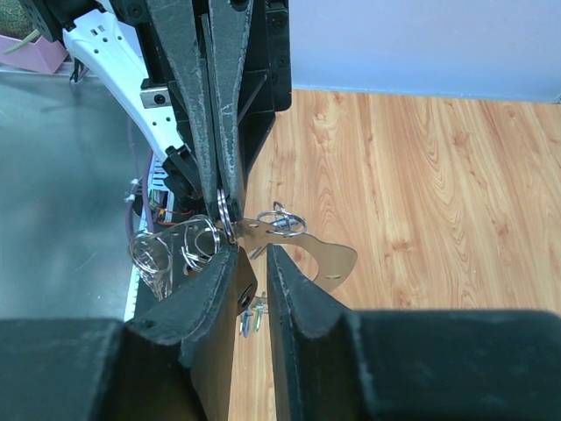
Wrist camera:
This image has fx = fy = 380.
<question>i need the depth for the spot at <6, 60>
(Unit: cm)</question>
<answer>Roughly 67.3 cm</answer>
<question>i need the depth for the spot at <525, 231>
(Unit: cm)</question>
<answer>Roughly 65.4 cm</answer>
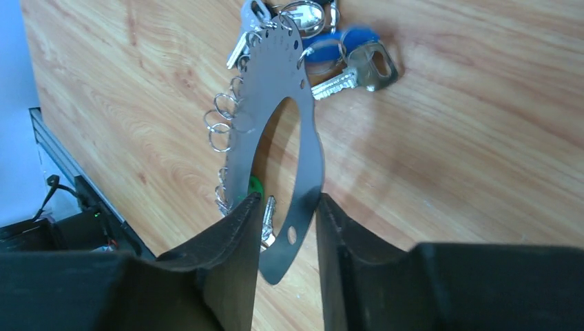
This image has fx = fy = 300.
<question>i need the depth for the spot at <542, 120>
(Unit: cm)</question>
<answer>Roughly 11.6 cm</answer>
<question>i need the depth for the spot at <450, 170>
(Unit: cm)</question>
<answer>Roughly 14.2 cm</answer>
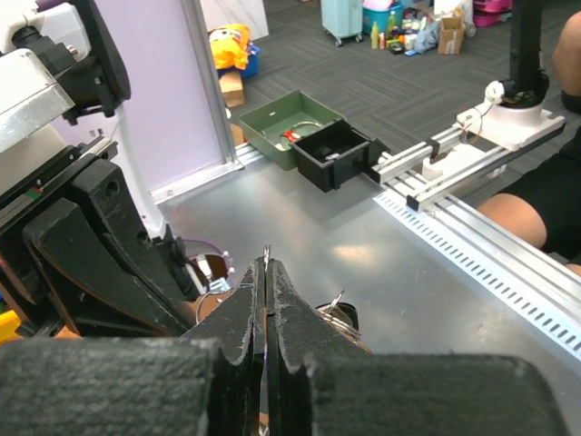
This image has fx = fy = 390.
<question>i need the depth for the spot at <122, 204>
(Unit: cm)</question>
<answer>Roughly 18.4 cm</answer>
<question>i need the depth for the spot at <264, 202>
(Unit: cm)</question>
<answer>Roughly 83.7 cm</answer>
